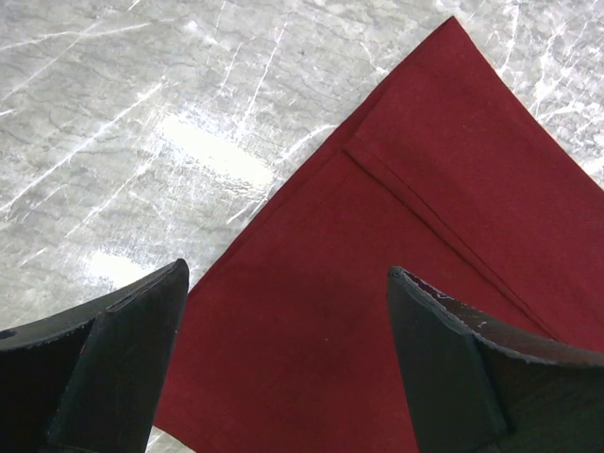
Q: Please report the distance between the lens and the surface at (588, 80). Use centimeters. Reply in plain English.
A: 30.1cm from the camera.
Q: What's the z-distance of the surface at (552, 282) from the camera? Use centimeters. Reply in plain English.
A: The camera is 29.9cm from the surface at (552, 282).
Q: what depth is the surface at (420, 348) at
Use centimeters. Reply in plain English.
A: It's roughly 10.8cm from the lens.
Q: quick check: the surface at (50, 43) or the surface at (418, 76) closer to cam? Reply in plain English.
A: Going with the surface at (50, 43).
